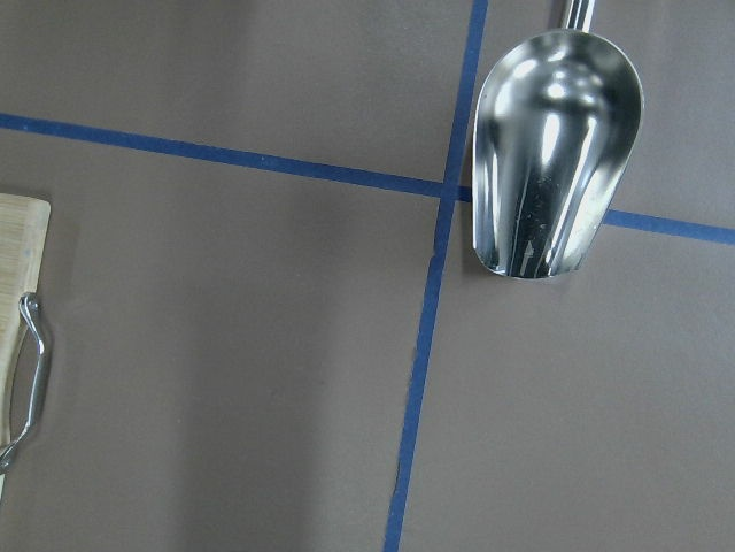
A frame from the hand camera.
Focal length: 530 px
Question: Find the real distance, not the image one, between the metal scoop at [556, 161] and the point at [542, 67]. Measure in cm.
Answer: 5.5

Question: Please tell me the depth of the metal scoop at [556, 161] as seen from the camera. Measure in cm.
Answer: 31.3

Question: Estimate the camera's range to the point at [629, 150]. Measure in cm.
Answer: 31.2

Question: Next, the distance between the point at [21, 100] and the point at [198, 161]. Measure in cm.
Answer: 12.5

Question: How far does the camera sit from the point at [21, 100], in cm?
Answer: 34.9

